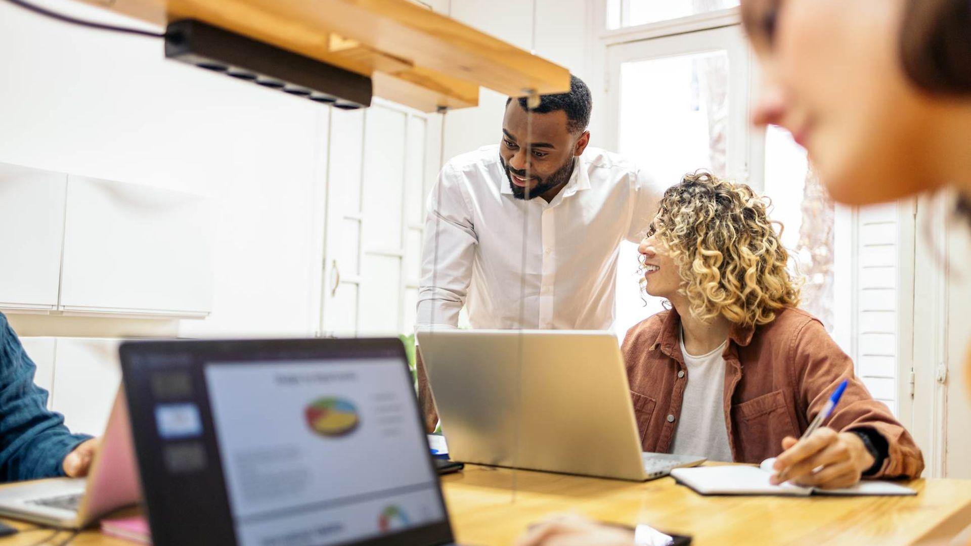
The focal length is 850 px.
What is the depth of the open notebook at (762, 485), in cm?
121.9
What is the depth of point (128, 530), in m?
0.832
